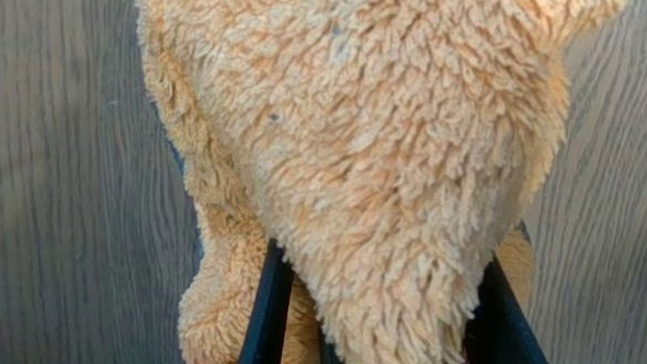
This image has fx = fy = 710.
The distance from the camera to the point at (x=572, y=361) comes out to 0.500 meters.
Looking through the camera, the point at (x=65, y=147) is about 0.429 meters away.
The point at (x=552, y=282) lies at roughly 0.474 meters from the camera.
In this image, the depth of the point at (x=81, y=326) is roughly 0.477 meters.
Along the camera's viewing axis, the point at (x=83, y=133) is 0.426 meters out.
